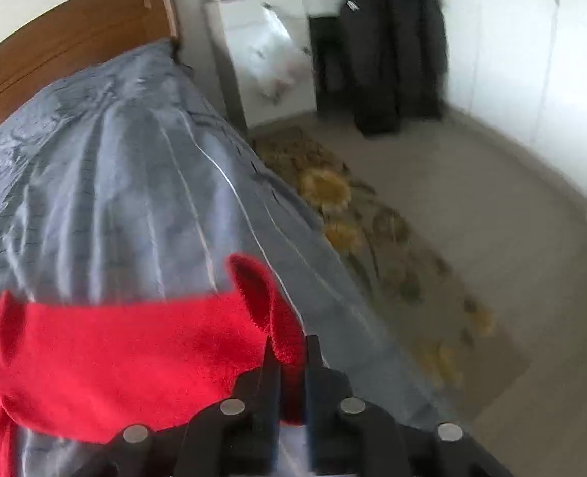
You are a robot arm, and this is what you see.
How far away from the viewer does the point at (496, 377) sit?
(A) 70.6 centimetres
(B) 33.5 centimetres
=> A
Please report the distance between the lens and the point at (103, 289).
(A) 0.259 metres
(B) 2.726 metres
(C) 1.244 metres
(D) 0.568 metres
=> A
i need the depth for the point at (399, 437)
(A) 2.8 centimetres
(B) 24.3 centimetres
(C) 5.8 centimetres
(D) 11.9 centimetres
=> C
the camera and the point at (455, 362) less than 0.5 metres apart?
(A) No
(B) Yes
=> A
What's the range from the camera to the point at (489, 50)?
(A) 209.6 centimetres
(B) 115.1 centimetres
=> B
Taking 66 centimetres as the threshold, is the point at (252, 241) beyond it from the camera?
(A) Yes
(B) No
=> B
